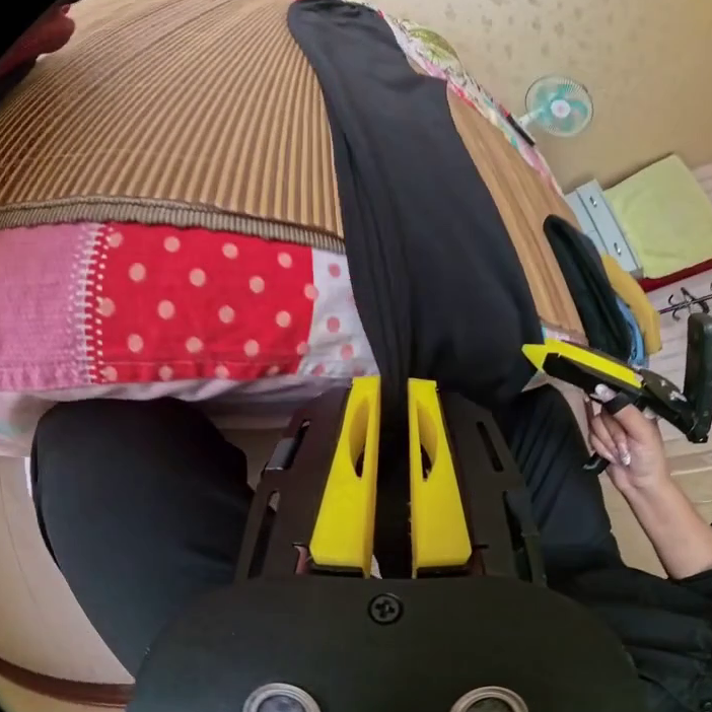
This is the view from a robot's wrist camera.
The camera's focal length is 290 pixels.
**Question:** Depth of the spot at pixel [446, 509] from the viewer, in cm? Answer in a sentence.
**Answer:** From where the picture was taken, the spot at pixel [446, 509] is about 7 centimetres away.

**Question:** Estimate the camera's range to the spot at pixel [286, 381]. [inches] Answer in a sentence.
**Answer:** Seen from the camera, the spot at pixel [286, 381] lies at a depth of 7 inches.

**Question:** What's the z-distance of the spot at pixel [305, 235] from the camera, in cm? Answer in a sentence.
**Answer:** The spot at pixel [305, 235] is at a depth of 16 centimetres.

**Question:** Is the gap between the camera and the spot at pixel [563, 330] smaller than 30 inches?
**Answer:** yep

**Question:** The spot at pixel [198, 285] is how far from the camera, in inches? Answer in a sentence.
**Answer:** From the viewpoint of this photo, the spot at pixel [198, 285] is 5 inches away.

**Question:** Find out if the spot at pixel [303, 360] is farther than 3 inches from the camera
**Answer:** yep

